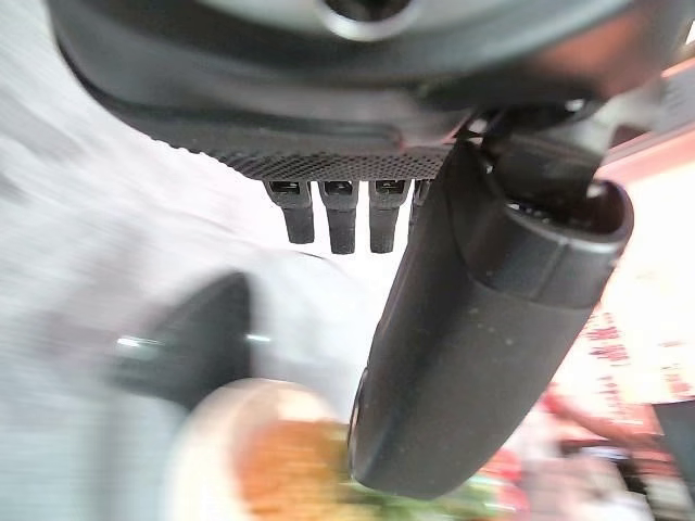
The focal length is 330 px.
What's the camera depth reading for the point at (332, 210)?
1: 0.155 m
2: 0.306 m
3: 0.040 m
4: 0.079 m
1
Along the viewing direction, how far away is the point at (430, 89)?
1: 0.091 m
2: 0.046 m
2
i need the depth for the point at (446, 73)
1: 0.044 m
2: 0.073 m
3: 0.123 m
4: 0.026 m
1
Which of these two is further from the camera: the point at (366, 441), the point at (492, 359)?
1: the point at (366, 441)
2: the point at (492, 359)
1
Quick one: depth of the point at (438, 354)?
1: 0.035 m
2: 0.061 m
2
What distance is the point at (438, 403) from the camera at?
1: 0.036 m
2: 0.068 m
2
